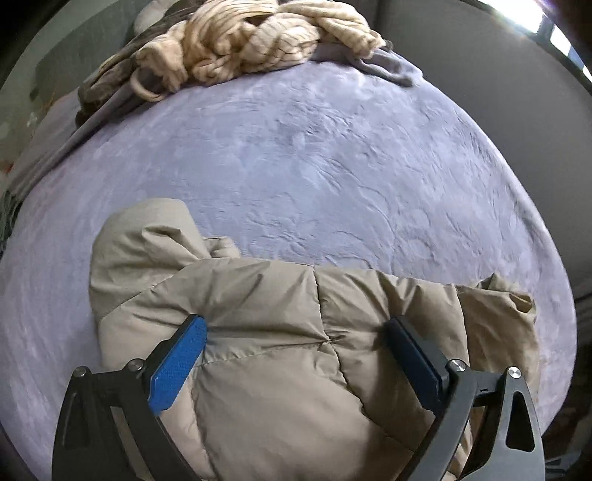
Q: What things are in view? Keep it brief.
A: Beige puffy garment, lavender covered surface, striped cream fabric, dark grey cloth, gripper jaws
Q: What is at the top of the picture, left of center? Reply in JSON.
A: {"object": "bundled striped cream fabric"}
Q: is the lavender plush bed cover near column 315, row 155 nearer to camera compared to the beige puffer jacket near column 281, row 333
Write 1 for yes and 0 for no.
A: 0
Q: Please give distance of the lavender plush bed cover near column 315, row 155 from the beige puffer jacket near column 281, row 333.
A: 8.7 in
Q: For point column 324, row 318 and point column 414, row 117, which is farther from the camera?
A: point column 414, row 117
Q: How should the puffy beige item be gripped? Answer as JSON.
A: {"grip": "pinch a fold of the fabric between the jaws", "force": "gentle but firm", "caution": "lift slowly to avoid snagging or tearing it"}
